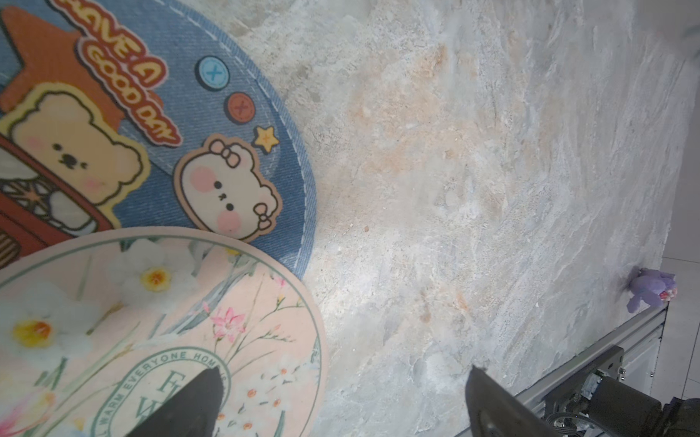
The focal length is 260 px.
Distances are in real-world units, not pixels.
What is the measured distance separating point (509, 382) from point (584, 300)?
15.9 cm

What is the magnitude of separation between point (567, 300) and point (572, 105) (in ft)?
0.700

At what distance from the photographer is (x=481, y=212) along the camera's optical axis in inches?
8.80

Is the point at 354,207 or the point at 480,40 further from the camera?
the point at 480,40

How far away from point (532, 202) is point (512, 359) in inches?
6.35

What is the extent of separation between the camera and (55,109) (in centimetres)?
10.0

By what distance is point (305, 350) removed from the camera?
0.164 meters

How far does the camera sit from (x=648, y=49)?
31.6 centimetres

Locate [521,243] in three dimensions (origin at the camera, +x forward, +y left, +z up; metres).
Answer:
(0.257, -0.170, -0.023)

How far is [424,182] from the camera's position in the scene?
19.0 cm

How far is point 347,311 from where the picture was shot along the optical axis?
0.175 metres

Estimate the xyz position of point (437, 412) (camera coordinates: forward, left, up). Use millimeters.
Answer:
(235, -81, -168)

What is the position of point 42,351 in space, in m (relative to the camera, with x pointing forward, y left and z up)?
(0.106, 0.131, -0.053)

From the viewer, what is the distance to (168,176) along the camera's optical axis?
11.9 centimetres

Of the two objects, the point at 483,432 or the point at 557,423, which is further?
the point at 557,423

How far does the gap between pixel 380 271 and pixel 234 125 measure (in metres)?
0.124

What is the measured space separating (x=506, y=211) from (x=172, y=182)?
10.13 inches

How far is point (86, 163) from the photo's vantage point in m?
0.106

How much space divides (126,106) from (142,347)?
0.105 meters

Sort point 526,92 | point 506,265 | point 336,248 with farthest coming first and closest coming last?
point 506,265, point 526,92, point 336,248

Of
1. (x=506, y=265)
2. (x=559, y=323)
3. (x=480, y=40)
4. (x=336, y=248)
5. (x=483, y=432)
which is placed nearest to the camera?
(x=483, y=432)

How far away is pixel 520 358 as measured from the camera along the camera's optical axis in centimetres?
28.8
